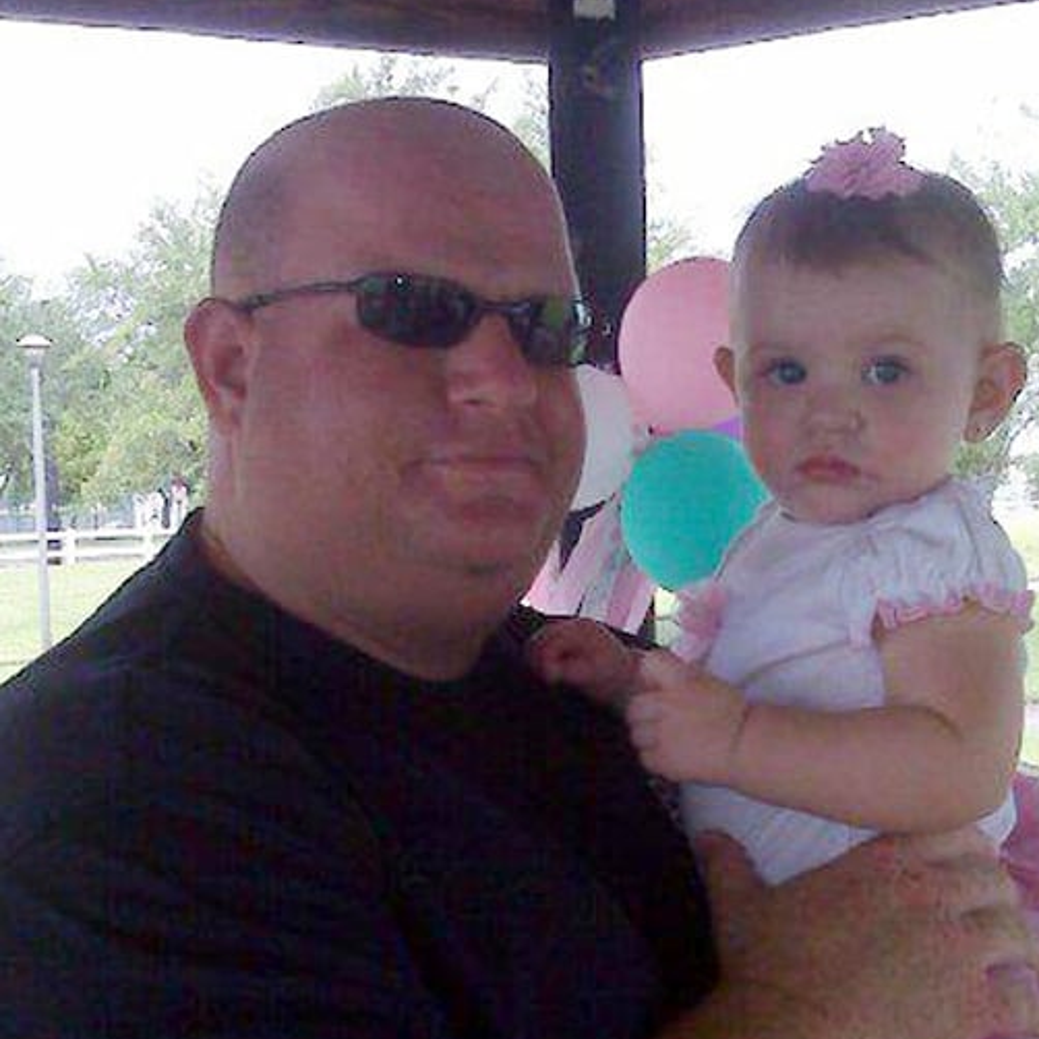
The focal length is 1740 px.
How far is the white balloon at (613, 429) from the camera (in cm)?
284.2
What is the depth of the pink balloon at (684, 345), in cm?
278.5
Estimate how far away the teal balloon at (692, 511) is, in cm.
272.3
